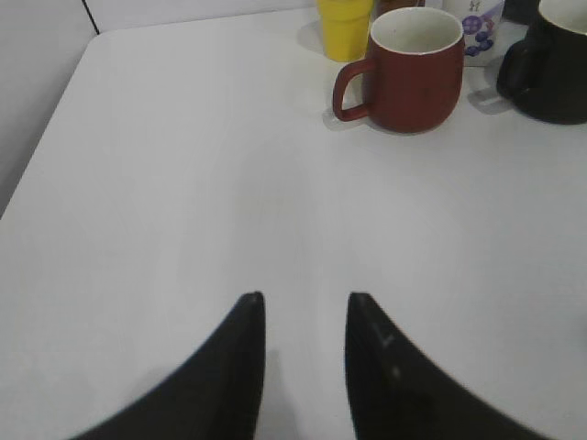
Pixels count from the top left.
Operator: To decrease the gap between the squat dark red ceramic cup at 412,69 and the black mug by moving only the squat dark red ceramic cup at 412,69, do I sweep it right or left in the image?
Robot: right
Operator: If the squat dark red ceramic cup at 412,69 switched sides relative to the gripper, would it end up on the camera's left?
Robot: yes
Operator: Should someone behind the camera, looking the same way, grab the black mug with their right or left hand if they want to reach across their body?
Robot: left
